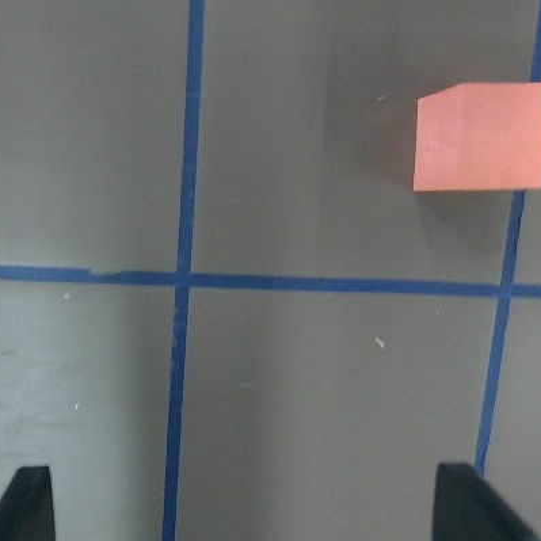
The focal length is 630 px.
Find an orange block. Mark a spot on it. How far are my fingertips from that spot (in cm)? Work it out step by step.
Where the fingertips would meet: at (242, 477), depth ≈ 15.9 cm
Orange block: at (482, 132), depth ≈ 38.5 cm
Forward = object depth - fingertip depth = 38.5 - 15.9 = 22.6 cm
Right of the fingertips ≈ 16.2 cm
Down from the fingertips ≈ -15.5 cm
Distance = √(forward² + right² + down²) = √(22.6² + 16.2² + (-15.5)²) = 31.8 cm
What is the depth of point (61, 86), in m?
0.410
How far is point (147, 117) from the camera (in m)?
0.419
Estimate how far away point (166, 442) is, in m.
0.463
